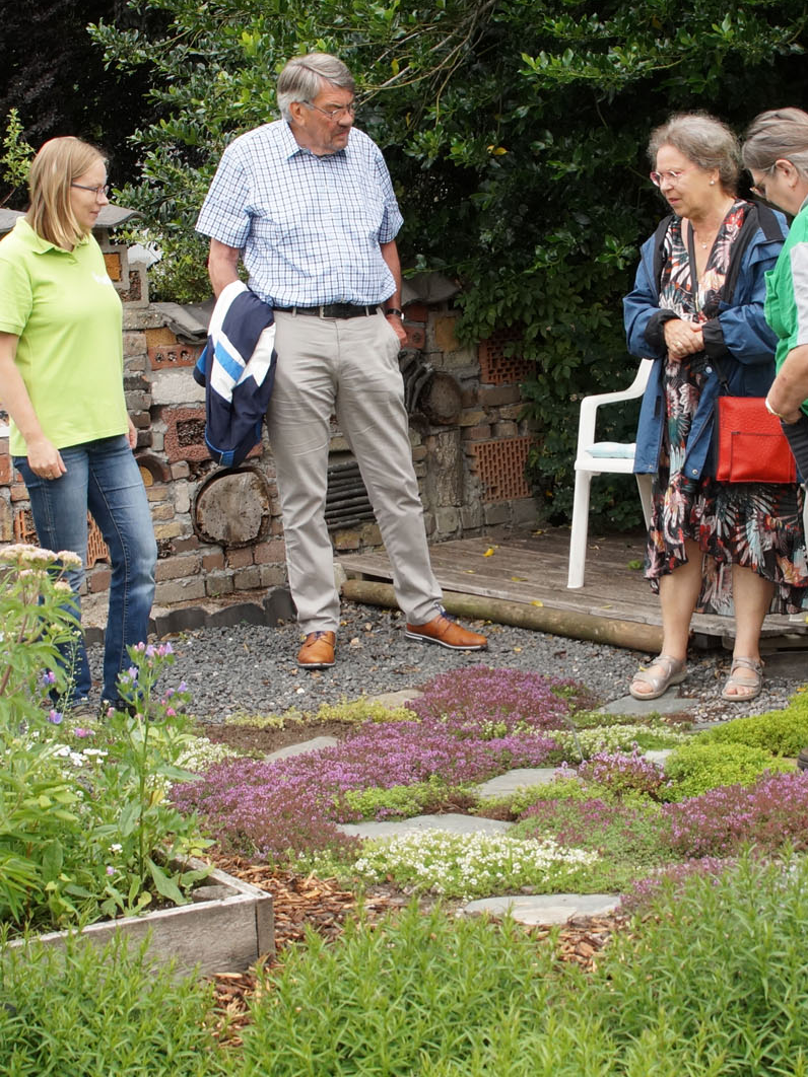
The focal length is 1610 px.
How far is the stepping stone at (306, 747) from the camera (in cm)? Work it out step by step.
Edges: (265, 756), (337, 738)
True size ≈ 24.7 cm
Apparent size = √((337 - 265)² + (756 - 738)²) = 74 px
Depth = focal length · true size / apparent size = 1610 · 24.7 / 74 = 537.4 cm
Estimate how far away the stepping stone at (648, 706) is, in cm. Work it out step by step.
Edges: (602, 707), (697, 704)
True size ≈ 35.7 cm
Apparent size = √((697 - 602)² + (707 - 704)²) = 95 px
Depth = focal length · true size / apparent size = 1610 · 35.7 / 95 = 605.0 cm
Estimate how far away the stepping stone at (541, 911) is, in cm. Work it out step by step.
Edges: (462, 909), (617, 909)
True size ≈ 33.5 cm
Apparent size = 617 - 462 = 155 px
Depth = focal length · true size / apparent size = 1610 · 33.5 / 155 = 348.0 cm
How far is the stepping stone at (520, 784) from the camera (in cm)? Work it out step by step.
Edges: (476, 794), (567, 766)
True size ≈ 28.7 cm
Apparent size = √((567 - 476)² + (794 - 766)²) = 95 px
Depth = focal length · true size / apparent size = 1610 · 28.7 / 95 = 486.4 cm
